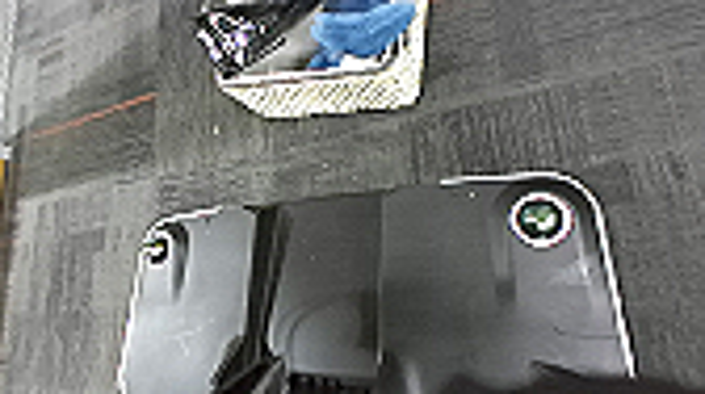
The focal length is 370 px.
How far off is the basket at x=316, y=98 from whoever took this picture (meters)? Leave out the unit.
0.741
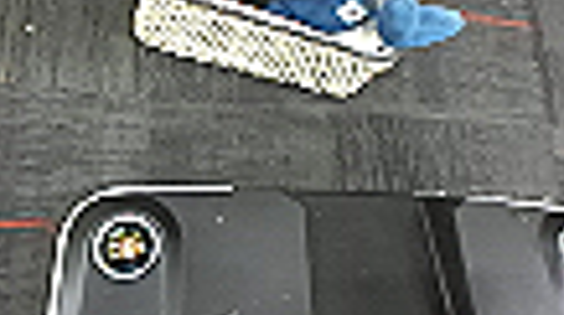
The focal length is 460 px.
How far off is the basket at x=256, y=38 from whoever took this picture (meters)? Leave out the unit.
0.683
